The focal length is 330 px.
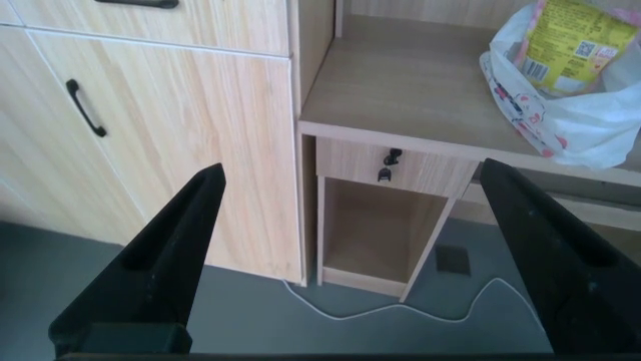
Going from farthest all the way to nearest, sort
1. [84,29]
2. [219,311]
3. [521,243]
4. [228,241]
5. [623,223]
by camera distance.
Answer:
[219,311] → [228,241] → [623,223] → [84,29] → [521,243]

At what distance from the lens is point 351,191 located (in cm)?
116.5

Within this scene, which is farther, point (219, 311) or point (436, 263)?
point (436, 263)

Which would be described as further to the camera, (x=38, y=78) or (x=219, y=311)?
(x=219, y=311)

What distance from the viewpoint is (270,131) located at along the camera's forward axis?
585mm

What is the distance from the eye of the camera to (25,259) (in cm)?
111.5

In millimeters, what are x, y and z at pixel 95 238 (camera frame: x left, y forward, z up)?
(761, 1114, -163)

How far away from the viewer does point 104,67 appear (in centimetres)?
54.9

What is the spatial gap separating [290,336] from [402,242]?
1.470ft

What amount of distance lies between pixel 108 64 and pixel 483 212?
1188mm

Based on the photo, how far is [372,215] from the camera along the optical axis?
111.1 cm

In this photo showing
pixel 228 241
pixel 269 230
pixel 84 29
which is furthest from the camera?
pixel 228 241

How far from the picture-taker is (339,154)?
0.607 meters

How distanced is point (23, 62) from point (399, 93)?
2.223 ft

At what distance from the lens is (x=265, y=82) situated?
512 mm

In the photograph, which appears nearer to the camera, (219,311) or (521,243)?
(521,243)

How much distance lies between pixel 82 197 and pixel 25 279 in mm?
441

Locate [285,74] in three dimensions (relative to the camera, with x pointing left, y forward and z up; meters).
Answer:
(0.050, 0.494, 0.174)

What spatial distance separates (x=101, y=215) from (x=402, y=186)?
2.857ft

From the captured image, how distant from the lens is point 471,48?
72.5cm

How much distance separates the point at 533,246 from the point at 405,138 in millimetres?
460

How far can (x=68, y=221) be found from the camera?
1.053 m

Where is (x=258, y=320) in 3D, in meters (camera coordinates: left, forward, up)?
(0.185, 1.010, -0.400)
